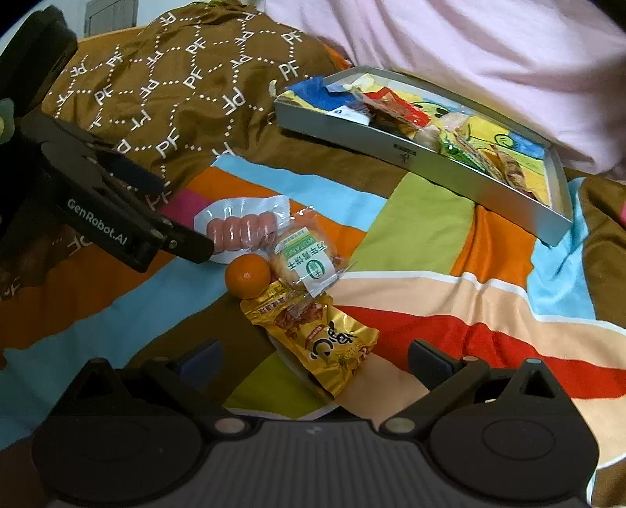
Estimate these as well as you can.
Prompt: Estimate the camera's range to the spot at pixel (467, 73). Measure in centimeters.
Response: 32.0 centimetres from the camera.

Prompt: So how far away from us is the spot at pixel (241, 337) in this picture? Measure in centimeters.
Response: Somewhere near 19.4 centimetres.

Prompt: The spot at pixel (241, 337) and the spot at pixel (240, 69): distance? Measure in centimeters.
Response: Approximately 31.9 centimetres.

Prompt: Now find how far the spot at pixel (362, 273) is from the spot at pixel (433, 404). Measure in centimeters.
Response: Around 17.0 centimetres.

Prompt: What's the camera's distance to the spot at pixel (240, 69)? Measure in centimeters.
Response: The spot at pixel (240, 69) sits about 29.2 centimetres away.

